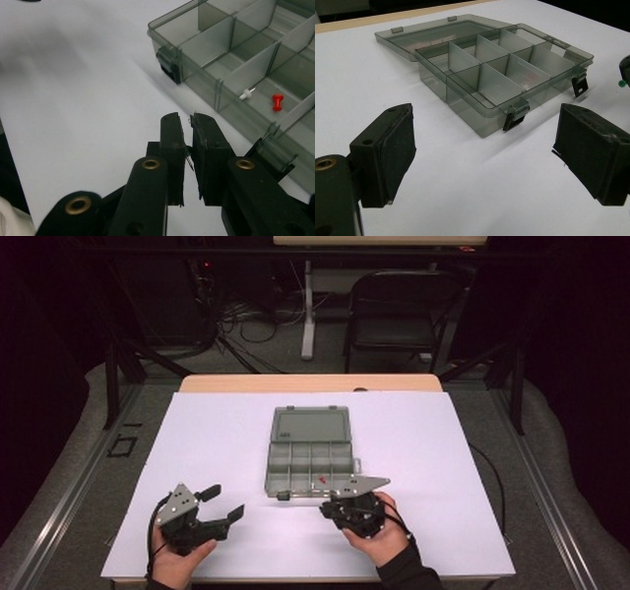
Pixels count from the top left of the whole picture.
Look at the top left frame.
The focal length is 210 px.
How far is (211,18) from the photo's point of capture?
214 millimetres

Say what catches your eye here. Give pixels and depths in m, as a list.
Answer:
- red push pin (277, 102): 0.173 m
- white push pin (246, 92): 0.183 m

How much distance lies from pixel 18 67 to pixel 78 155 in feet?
0.514

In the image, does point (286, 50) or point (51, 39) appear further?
point (51, 39)

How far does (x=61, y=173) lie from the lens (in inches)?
7.05

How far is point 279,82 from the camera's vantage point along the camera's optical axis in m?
0.188

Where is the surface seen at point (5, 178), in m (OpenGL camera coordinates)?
(-0.192, -0.076, -0.278)

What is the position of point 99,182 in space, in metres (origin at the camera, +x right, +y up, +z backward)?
(-0.045, -0.051, -0.170)

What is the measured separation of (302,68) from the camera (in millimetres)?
159

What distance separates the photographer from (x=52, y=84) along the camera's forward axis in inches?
9.42

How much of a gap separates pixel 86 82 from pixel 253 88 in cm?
16.8

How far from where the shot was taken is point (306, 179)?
0.424 feet

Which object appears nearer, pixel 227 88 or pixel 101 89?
pixel 227 88

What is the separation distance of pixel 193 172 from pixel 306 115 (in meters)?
0.106

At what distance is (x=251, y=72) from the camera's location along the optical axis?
172 millimetres

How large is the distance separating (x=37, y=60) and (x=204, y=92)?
0.689 ft

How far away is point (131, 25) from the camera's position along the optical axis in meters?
0.278

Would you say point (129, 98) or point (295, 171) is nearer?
point (295, 171)
